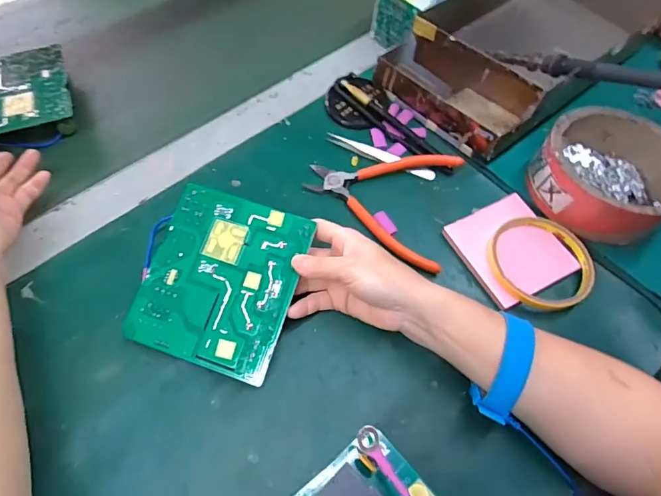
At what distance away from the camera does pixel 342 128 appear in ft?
1.485

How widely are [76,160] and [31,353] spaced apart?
207 mm

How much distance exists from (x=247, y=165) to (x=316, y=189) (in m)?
0.075

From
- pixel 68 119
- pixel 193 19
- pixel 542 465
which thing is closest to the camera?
pixel 542 465

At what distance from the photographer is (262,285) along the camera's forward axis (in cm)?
32.8

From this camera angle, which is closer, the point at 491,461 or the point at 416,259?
the point at 491,461

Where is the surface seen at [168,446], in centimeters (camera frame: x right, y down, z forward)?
(-11.4, 13.8, 29.7)

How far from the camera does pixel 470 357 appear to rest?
0.301 m

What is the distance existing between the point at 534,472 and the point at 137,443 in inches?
10.78

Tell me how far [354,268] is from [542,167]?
221 mm

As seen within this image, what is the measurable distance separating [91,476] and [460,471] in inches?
9.91

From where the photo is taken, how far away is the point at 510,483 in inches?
12.02

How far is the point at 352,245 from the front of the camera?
32.6 centimetres

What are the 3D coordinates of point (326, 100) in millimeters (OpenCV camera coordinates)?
(-6, -164, 464)

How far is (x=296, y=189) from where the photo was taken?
1.344 feet

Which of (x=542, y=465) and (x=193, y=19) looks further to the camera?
(x=193, y=19)

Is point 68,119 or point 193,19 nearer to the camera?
point 68,119

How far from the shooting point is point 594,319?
36.7 centimetres

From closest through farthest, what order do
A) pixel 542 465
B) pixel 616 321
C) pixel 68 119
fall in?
pixel 542 465 → pixel 616 321 → pixel 68 119

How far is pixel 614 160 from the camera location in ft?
1.450

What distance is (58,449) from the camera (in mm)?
287

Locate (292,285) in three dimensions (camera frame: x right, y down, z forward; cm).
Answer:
(-3.0, 2.8, 32.8)

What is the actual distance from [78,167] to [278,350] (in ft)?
0.945
